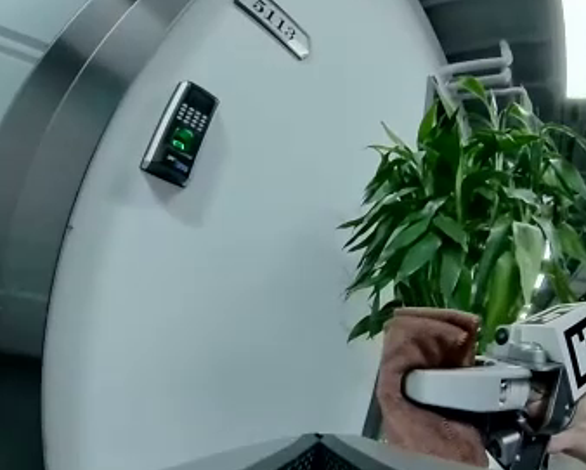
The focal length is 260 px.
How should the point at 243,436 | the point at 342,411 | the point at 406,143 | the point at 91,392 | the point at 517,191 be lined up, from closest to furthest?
the point at 91,392
the point at 517,191
the point at 243,436
the point at 342,411
the point at 406,143

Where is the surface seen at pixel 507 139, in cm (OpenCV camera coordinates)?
(43.4, -23.0, 46.2)

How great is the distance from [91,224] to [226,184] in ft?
0.857

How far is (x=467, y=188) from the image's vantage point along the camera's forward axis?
51.8 cm

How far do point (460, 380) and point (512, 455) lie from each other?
0.091m

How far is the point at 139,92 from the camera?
0.437 metres

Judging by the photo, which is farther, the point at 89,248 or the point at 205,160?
the point at 205,160

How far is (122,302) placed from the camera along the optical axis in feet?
1.282

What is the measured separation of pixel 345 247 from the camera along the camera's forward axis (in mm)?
809

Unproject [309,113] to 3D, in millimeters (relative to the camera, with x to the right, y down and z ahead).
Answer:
(40, -333, 724)

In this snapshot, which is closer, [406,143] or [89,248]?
[89,248]

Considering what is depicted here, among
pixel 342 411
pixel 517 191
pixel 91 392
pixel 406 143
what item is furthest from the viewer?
pixel 406 143

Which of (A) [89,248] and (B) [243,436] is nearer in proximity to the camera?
(A) [89,248]

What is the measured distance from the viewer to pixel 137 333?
400mm

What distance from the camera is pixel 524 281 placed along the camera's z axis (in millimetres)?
291

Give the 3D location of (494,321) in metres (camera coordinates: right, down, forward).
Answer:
(0.340, 0.127, 0.348)

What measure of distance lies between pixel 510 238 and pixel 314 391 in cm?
65.5

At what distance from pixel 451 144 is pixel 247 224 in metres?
0.460

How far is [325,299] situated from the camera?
73.5cm

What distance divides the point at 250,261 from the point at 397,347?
17.05 inches

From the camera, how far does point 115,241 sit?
397 mm

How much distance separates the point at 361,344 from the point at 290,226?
533 mm

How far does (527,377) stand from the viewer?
0.133 meters
